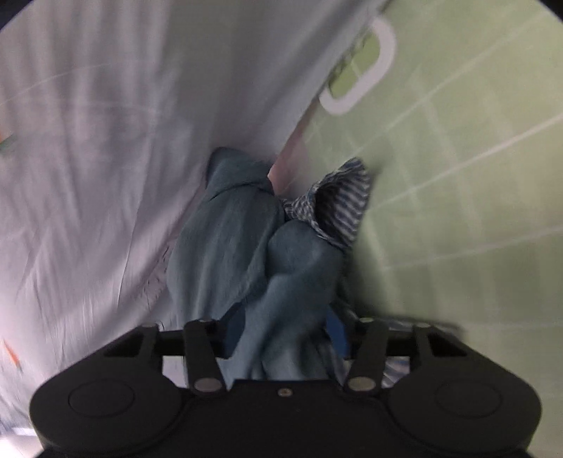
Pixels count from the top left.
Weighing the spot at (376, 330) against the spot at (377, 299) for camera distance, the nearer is the spot at (376, 330).
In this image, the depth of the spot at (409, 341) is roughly 81 mm.
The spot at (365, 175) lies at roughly 209 mm from the camera.
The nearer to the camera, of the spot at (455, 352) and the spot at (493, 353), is the spot at (455, 352).
